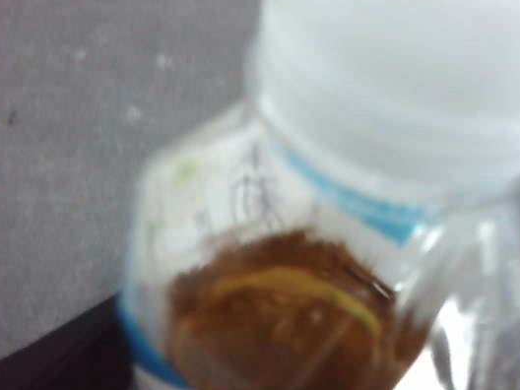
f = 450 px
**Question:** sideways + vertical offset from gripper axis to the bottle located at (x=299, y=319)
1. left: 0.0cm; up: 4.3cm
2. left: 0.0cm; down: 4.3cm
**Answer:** 2

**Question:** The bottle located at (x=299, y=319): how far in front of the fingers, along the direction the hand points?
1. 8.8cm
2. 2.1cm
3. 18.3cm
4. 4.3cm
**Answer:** 4

